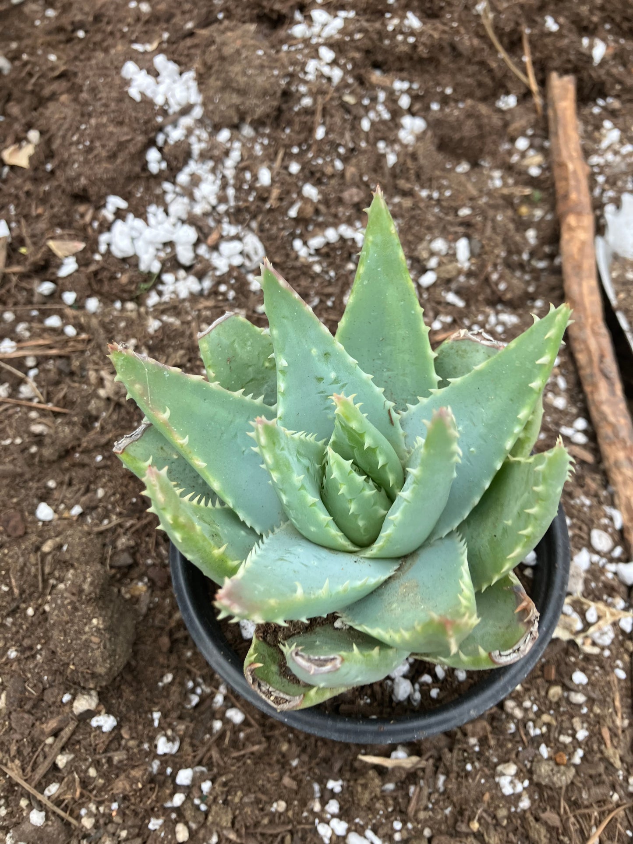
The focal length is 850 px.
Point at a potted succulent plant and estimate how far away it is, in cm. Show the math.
Position in the image: (355, 493)
Edge pixels: (263, 269), (482, 708)
Size in pixels = √((482 - 263)² + (708 - 269)²) = 491 px
Real size ≈ 12.5 cm
Depth = focal length × real size / size in pixels = 850 × 12.5 / 491 = 21.6 cm
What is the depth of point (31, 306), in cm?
32.9
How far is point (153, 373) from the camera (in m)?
0.213
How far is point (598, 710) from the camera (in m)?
0.274
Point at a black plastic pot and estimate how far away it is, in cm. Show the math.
Position in the image: (399, 726)
Edge pixels: (210, 665), (548, 641)
Size in pixels = √((548 - 210)² + (665 - 641)²) = 339 px
Real size ≈ 9.7 cm
Depth = focal length × real size / size in pixels = 850 × 9.7 / 339 = 24.3 cm
